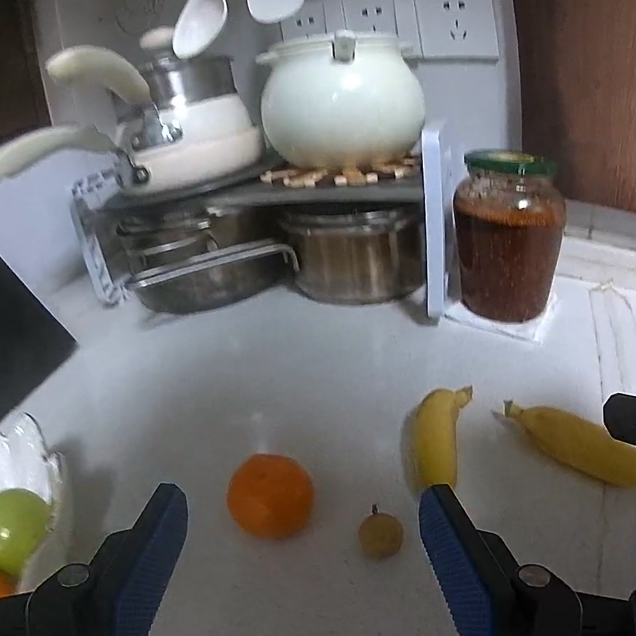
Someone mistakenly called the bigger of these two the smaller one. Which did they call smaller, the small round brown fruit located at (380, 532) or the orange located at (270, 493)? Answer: the orange
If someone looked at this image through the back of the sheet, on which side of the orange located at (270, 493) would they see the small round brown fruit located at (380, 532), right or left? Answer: left
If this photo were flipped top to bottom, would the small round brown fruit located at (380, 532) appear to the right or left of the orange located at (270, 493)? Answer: right
